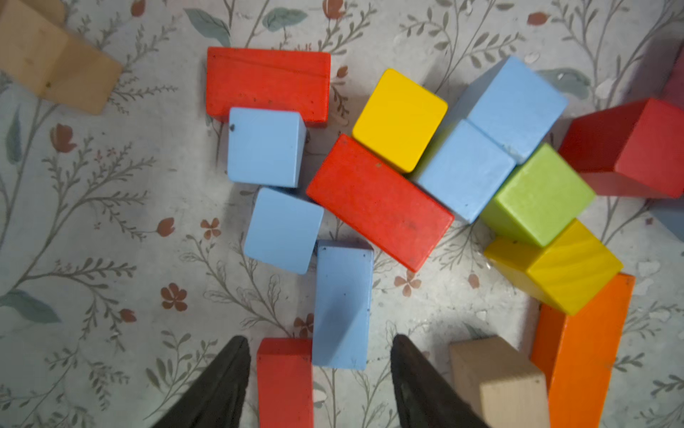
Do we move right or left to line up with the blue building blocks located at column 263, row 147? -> left
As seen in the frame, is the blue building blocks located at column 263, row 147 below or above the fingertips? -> above
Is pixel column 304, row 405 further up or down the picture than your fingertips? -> down
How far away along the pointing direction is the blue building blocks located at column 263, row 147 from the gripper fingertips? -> around 4.2 centimeters
